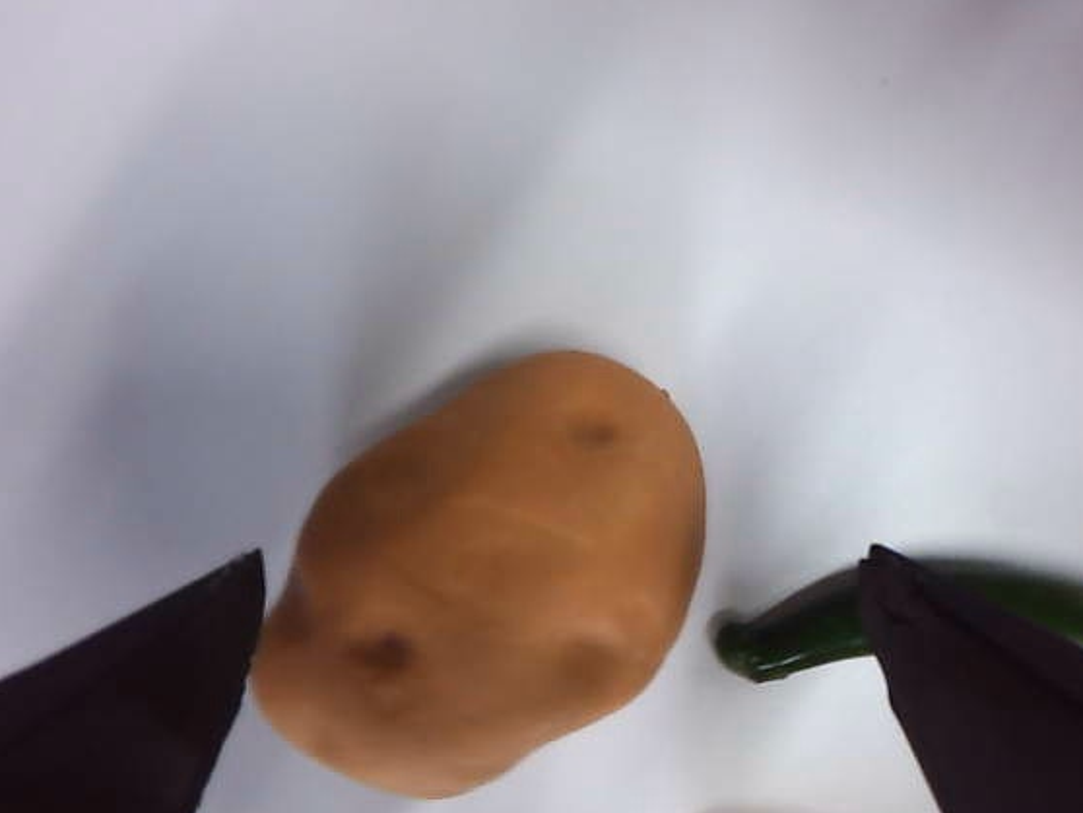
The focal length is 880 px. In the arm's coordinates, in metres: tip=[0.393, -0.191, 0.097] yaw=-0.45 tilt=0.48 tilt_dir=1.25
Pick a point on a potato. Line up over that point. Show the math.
Potato: pixel (484, 571)
Where the gripper would land: (570, 573)
Offset right in the picture ~ -0.015 m
Offset up in the picture ~ 0.001 m
Picture right, in the arm's axes = (cos(yaw), sin(yaw)) = (cos(-0.45), sin(-0.45)) = (0.900, -0.435)
Picture up, in the arm's axes = (-sin(yaw), cos(yaw)) = (0.435, 0.900)
Move = offset right * picture right + offset up * picture up = -0.015 * (0.900, -0.435) + 0.001 * (0.435, 0.900) = (-0.013, 0.007) m
Target = tip + move = (0.393, -0.191) + (-0.013, 0.007) = (0.380, -0.184) m
Distance to move = sqrt((-0.013)**2 + 0.007**2) = 0.015 m
Lined up before the move (within 0.02 m)? 0.015 < 0.02, so yes
